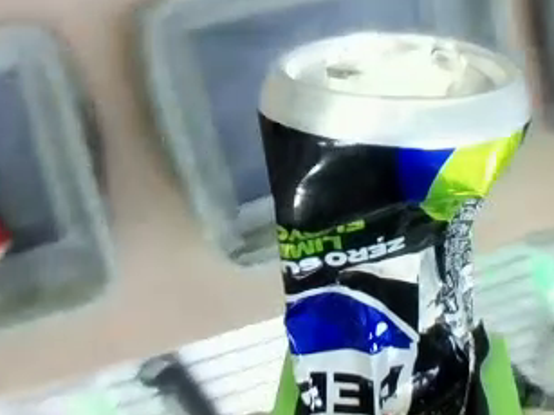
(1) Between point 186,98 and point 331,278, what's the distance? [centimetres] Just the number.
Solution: 44.0
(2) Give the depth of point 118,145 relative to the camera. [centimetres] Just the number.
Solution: 54.0
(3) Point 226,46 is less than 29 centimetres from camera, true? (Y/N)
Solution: N
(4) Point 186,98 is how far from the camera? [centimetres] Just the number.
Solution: 52.7
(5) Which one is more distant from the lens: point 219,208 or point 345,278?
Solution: point 219,208
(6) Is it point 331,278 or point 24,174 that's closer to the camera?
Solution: point 331,278
